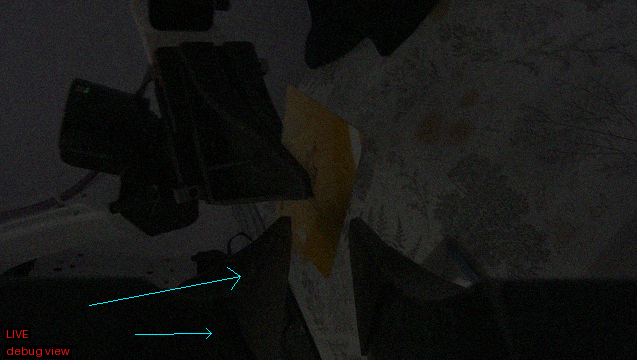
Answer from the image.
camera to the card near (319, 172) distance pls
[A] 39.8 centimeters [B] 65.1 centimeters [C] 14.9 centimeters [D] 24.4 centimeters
[C]
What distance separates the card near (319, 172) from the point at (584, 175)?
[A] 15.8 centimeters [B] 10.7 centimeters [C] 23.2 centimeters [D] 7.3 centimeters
[C]
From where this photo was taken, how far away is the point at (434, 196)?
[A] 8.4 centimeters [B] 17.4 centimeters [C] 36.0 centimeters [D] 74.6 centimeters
[C]
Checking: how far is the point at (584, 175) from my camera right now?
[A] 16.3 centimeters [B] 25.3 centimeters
[B]
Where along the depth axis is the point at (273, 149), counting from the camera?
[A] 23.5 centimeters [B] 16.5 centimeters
[B]
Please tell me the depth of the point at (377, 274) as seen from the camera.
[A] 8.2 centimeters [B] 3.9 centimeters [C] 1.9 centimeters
[A]
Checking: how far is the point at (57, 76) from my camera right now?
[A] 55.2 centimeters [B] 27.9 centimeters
[A]
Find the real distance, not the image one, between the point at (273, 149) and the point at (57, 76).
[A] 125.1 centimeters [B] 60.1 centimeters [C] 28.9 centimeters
[B]
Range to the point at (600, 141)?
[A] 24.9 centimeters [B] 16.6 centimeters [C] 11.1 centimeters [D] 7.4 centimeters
[A]
